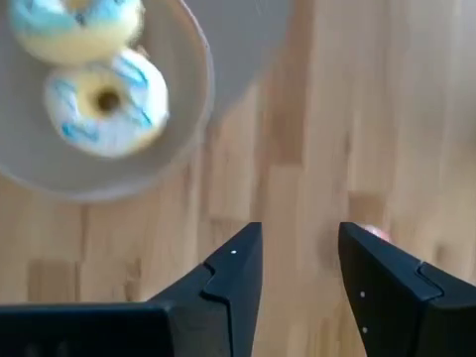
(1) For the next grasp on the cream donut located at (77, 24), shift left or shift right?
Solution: left
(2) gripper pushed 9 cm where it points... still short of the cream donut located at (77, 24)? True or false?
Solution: true
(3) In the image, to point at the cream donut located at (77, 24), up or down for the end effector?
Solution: up
